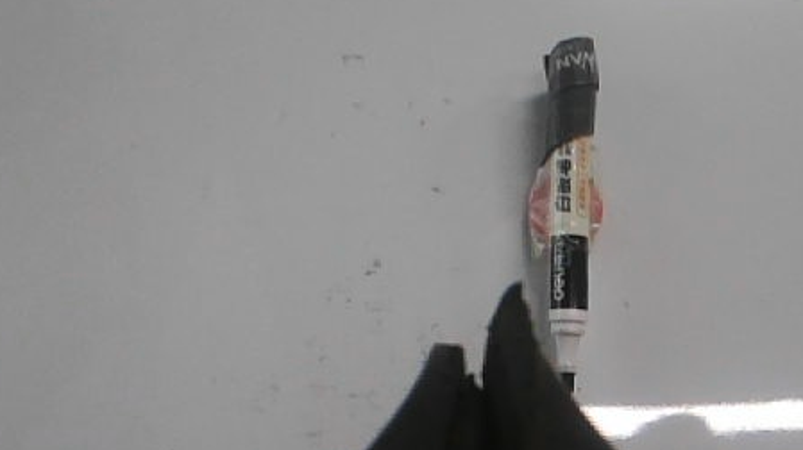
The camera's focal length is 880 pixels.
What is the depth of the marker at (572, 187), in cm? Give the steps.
Actual size ≈ 13.4 cm
Opposite edges: (570, 40), (575, 381)
Size in pixels = √((575 - 570)² + (381 - 40)²) = 341 px
Depth = focal length · actual size / size in pixels = 880 · 13.4 / 341 = 34.6 cm
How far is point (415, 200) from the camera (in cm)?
36.1
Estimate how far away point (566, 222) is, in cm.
33.2
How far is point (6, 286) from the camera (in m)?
0.35
